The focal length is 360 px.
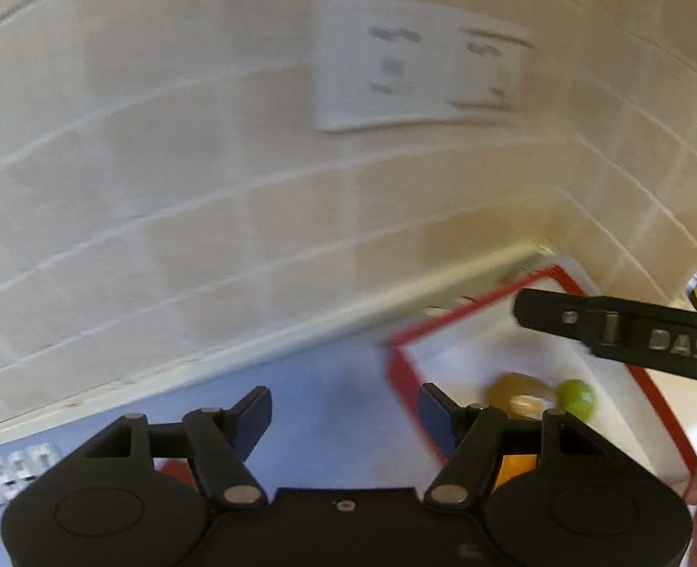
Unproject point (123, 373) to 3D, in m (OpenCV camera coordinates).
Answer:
(-0.206, 0.079, 0.270)

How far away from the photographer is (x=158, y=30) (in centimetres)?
11.7

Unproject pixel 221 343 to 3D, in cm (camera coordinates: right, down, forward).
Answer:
(-11.6, 5.4, 30.5)

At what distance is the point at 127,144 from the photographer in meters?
0.151

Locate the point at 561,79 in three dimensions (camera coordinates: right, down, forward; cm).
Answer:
(19.1, -18.6, 23.7)

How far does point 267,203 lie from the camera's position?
0.737 ft

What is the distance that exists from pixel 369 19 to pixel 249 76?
0.238 ft

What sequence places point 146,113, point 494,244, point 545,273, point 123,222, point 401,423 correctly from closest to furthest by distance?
point 146,113 → point 123,222 → point 401,423 → point 545,273 → point 494,244

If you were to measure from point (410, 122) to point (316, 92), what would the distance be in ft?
0.242

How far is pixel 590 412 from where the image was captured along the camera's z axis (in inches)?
10.26

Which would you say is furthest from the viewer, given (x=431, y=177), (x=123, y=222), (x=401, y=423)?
(x=401, y=423)

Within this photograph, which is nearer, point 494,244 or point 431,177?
point 431,177

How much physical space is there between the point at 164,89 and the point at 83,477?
6.67 inches

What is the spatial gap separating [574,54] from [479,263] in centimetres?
26.1

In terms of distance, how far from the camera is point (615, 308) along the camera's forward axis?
4.07 inches

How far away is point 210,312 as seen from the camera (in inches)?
10.69

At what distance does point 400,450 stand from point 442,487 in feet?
0.810

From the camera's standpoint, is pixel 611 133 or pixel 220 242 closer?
pixel 220 242

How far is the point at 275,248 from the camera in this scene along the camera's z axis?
25.7 centimetres

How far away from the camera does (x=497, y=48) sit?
7.61 inches

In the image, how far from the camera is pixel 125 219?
181mm

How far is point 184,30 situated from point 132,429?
168 millimetres

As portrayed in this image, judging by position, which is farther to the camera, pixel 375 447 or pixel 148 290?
pixel 375 447
